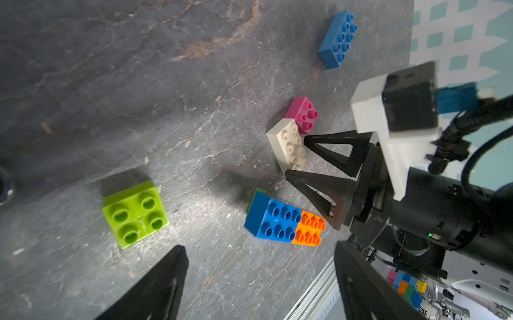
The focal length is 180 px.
Query: Which way would a fan aimed from the lime green square brick at column 136, row 212 at the orange studded brick at column 310, row 229 push the air, right or left as seen by the camera? Answer in JSON.
Result: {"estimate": "right"}
Query: In a mirror-image copy of this picture, where would the lime green square brick at column 136, row 212 be relative to the orange studded brick at column 310, row 229: right or left? Answer in JSON.
Result: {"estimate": "right"}
